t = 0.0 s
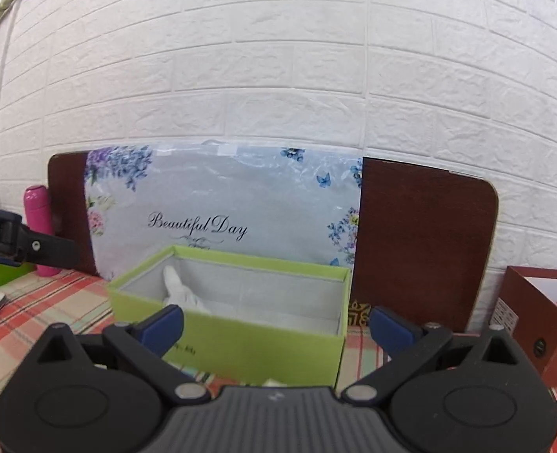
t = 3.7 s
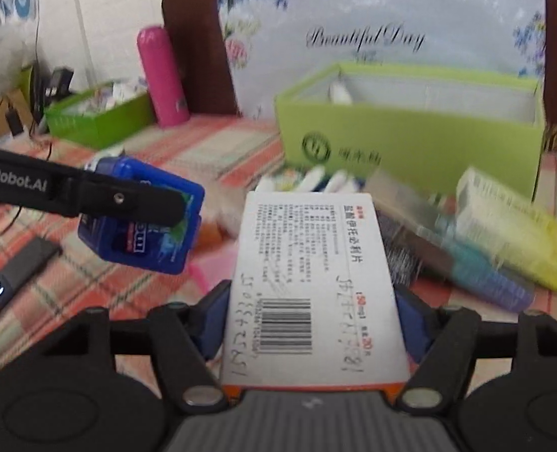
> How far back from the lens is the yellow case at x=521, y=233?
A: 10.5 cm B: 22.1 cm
B
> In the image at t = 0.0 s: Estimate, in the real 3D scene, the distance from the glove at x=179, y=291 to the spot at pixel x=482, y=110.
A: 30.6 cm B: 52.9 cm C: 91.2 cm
B
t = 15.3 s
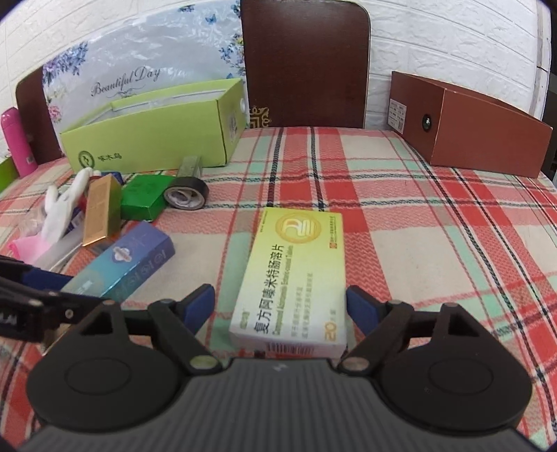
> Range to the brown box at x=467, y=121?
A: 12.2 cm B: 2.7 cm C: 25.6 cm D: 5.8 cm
C
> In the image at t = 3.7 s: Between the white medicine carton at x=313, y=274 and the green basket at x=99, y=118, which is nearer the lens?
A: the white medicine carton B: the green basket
A
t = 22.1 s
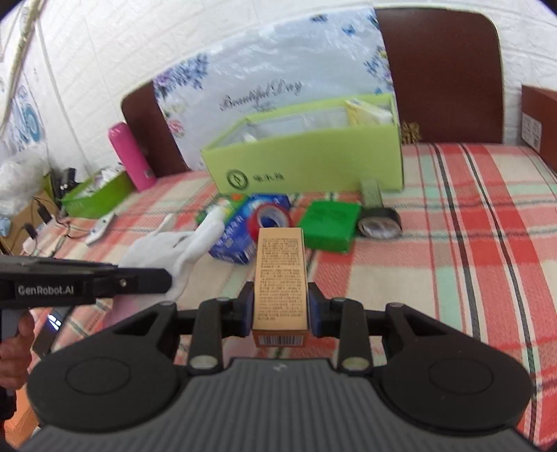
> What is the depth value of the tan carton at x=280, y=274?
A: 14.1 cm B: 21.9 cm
A
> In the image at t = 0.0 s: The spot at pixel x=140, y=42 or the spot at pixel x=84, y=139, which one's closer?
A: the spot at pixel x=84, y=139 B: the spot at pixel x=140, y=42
B
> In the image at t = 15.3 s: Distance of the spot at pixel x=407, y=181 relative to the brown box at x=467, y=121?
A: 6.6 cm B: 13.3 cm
B
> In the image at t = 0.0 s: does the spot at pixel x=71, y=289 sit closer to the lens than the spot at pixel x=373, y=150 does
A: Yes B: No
B
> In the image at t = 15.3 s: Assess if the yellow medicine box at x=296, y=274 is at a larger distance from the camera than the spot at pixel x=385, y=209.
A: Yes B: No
B
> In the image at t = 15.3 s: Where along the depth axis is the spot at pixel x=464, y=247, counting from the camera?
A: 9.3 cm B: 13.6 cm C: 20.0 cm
C
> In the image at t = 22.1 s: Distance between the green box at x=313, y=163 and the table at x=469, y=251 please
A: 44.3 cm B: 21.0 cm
B
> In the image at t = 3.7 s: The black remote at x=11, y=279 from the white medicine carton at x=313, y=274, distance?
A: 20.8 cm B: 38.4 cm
B
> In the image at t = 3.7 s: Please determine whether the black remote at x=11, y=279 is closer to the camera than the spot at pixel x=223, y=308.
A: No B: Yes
A
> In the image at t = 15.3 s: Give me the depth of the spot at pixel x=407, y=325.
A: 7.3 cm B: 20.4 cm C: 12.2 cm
A
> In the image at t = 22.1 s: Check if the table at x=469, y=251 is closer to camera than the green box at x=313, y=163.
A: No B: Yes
B
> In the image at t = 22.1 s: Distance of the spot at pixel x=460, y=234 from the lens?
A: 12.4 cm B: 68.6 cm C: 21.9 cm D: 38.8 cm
C
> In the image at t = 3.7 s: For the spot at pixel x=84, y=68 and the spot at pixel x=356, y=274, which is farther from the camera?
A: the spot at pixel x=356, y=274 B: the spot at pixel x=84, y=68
B
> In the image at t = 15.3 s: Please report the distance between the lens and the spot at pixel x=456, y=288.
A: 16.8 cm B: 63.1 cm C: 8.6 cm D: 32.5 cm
A
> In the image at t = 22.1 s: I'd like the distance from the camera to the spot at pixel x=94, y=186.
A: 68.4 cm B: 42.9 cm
A
